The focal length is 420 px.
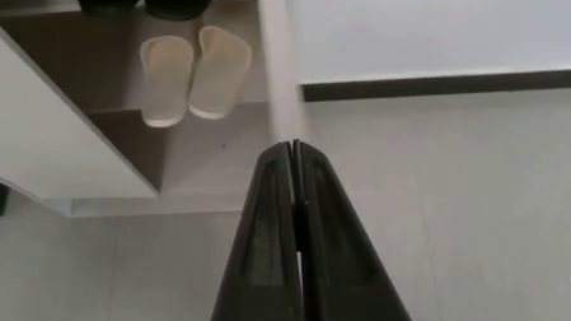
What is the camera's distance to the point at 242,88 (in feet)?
2.509

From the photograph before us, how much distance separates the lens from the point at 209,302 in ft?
3.529

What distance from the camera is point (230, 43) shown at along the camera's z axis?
2.544ft

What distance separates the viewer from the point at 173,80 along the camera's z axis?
74.9 centimetres
